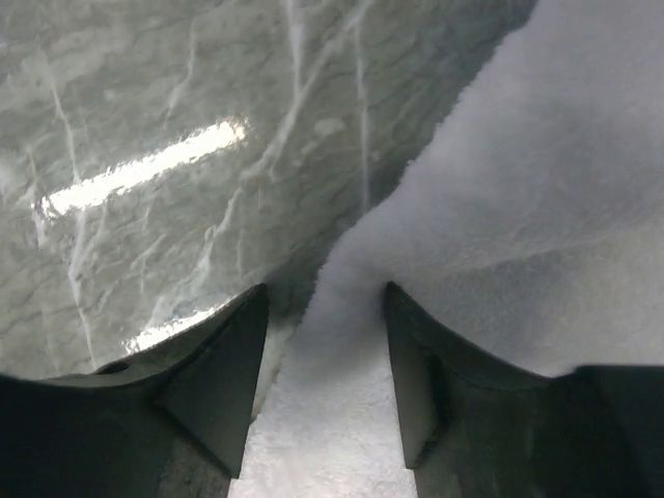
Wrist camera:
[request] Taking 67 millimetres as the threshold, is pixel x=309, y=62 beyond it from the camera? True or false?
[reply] True.
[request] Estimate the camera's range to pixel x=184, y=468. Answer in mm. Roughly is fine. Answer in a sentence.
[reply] The distance from the camera to pixel x=184, y=468 is 74 millimetres.
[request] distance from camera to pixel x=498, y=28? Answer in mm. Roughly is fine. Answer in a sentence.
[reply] Pixel x=498, y=28 appears at a camera distance of 127 millimetres.
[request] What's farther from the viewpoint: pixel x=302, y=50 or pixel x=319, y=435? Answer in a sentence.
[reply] Ranking pixel x=302, y=50 and pixel x=319, y=435 by depth, the farther comes out as pixel x=319, y=435.
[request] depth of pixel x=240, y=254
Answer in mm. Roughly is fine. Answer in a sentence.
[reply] Judging by eye, pixel x=240, y=254 is 147 millimetres from the camera.
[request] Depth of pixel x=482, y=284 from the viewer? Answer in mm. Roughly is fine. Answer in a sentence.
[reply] The camera sees pixel x=482, y=284 at a depth of 147 millimetres.
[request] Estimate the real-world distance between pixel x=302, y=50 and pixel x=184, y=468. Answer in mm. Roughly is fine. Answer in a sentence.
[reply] The distance of pixel x=302, y=50 from pixel x=184, y=468 is about 117 millimetres.
